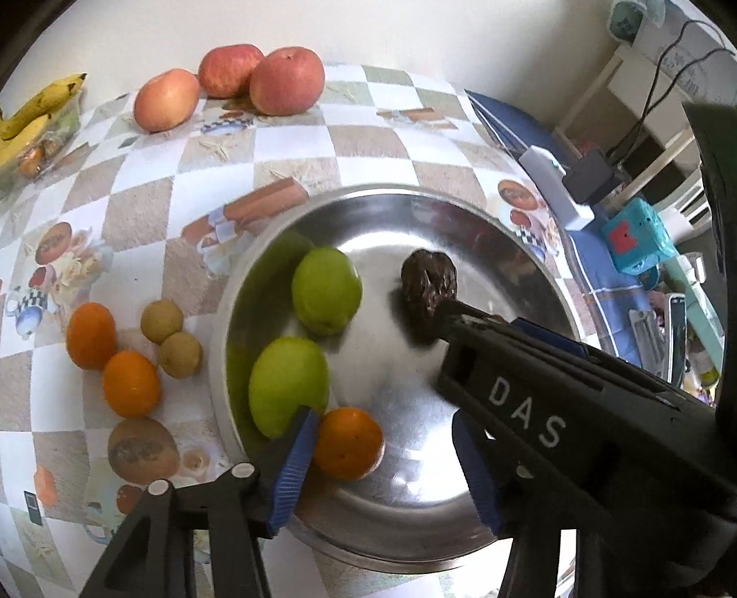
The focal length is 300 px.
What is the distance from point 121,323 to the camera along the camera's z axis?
0.146 meters

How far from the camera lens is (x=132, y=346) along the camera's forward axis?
143mm

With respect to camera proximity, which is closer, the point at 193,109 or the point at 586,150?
the point at 193,109

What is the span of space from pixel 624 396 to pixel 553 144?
558 mm

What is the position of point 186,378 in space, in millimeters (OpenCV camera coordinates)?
(-103, 42, 144)

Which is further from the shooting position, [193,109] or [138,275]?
[193,109]

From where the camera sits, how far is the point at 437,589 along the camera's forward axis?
11.6cm

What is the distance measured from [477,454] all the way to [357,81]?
0.413m

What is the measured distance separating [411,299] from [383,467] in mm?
99

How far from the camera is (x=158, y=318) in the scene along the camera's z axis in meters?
0.136

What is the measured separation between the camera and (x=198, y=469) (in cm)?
12.5

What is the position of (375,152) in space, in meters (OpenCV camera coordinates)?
(0.005, -0.129, 0.244)

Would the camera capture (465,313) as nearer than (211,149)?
Yes

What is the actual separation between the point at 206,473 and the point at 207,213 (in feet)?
0.553

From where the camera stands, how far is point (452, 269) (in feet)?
0.586

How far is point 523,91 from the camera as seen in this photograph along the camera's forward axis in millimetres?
411

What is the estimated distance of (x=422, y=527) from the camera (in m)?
0.126

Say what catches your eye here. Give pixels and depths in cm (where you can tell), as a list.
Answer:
- checkered tablecloth [145, 218]: 17.7 cm
- steel bowl [500, 242]: 20.9 cm
- clear container [42, 144]
